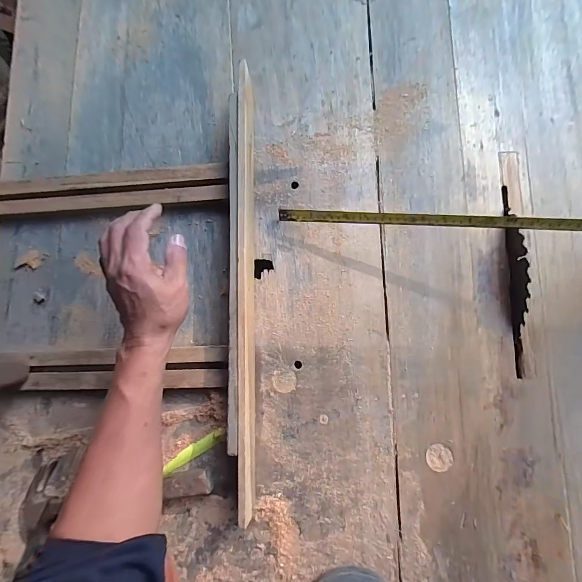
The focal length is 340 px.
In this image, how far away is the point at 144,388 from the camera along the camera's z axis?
1.104ft

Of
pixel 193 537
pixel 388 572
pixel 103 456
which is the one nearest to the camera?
pixel 103 456

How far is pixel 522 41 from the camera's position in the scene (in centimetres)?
51.0

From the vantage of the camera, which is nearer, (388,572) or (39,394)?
(388,572)

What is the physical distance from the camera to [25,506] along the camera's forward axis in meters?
0.501

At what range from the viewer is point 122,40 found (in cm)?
58.4

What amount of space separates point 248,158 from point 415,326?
0.333m

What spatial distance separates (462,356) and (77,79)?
75.4cm

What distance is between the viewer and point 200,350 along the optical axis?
1.568ft

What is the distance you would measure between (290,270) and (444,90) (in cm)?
36.2

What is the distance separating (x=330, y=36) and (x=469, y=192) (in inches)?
13.32

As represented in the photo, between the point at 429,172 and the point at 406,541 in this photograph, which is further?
the point at 429,172

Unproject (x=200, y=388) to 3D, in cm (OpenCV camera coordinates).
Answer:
(-12.7, 13.9, 47.9)

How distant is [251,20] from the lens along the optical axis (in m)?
0.565

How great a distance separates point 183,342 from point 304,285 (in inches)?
7.68

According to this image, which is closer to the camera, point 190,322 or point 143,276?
point 143,276

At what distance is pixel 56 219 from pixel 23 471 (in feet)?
1.277

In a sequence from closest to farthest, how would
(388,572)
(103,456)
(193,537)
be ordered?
(103,456) < (388,572) < (193,537)

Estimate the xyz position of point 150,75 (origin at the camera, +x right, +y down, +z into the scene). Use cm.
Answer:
(-22.7, -35.0, 56.7)

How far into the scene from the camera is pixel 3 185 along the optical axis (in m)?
0.546

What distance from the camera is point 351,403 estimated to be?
0.457 metres

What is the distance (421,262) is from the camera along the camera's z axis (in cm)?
47.2

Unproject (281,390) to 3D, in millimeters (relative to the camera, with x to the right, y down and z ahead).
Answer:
(-12, 141, 473)
